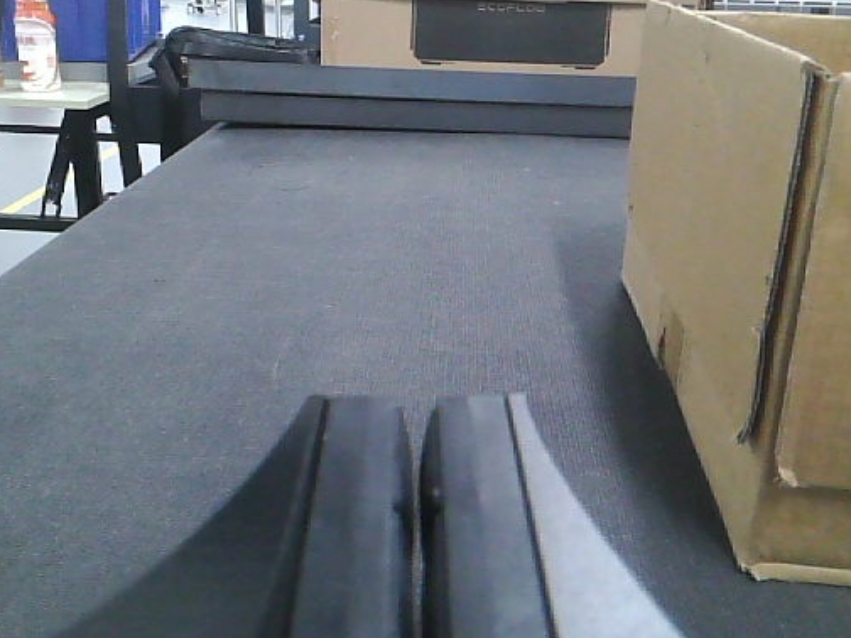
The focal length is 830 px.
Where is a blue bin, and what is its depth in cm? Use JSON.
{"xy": [81, 17], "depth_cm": 138.8}
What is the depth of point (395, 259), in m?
0.615
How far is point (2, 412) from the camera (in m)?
0.408
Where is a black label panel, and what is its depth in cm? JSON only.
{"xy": [510, 32], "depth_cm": 99.7}
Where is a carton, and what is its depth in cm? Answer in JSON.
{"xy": [801, 296], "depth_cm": 27.8}
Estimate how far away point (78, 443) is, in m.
0.385
